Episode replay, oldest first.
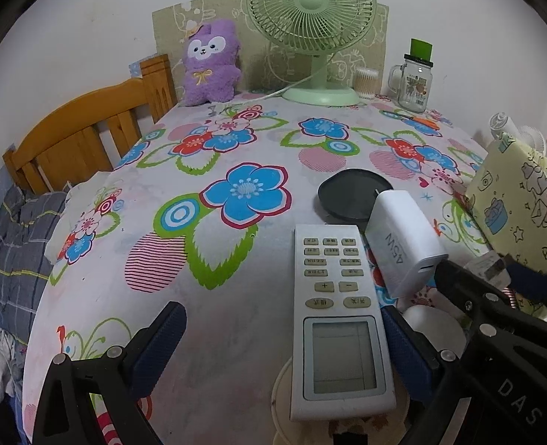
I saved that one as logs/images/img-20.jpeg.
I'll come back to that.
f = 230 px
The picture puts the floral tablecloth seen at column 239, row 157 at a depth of 25.8 centimetres.
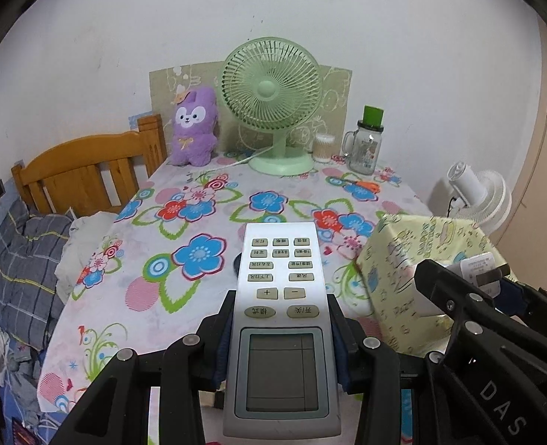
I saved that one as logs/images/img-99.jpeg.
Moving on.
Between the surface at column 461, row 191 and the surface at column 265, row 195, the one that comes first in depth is the surface at column 265, row 195.
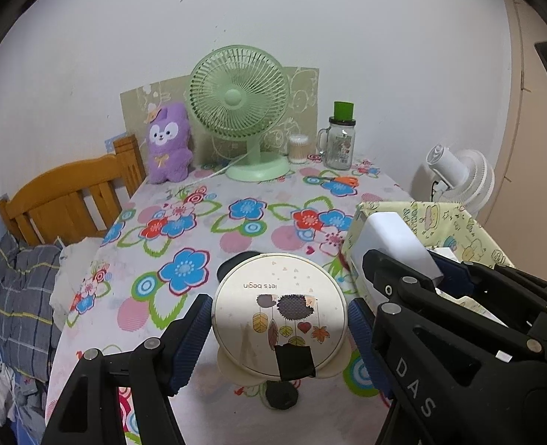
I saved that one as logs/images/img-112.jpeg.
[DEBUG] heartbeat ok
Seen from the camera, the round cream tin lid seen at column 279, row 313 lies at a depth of 11.2 centimetres.
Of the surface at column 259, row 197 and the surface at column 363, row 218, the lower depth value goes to the surface at column 363, row 218.
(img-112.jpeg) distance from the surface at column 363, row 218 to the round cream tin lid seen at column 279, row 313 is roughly 18.0 centimetres
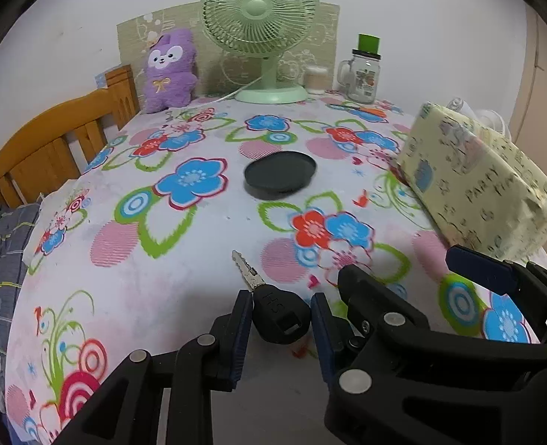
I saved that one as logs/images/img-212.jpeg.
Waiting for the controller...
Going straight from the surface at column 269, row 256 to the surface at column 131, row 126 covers 46.0 centimetres.
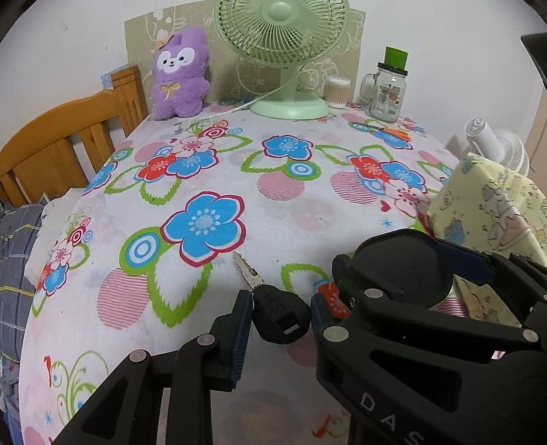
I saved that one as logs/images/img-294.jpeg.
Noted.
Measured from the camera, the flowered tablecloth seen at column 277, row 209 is 22.9 centimetres away.
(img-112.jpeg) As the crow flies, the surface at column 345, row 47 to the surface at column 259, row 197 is 53.7 centimetres.
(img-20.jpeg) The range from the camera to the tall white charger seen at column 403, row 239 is 11.8 centimetres.
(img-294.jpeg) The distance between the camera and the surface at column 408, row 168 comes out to 30.7 centimetres.
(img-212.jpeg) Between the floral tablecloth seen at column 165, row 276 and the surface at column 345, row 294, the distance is 12.3 centimetres.
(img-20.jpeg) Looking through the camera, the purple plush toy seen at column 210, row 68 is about 39.4 centimetres away.
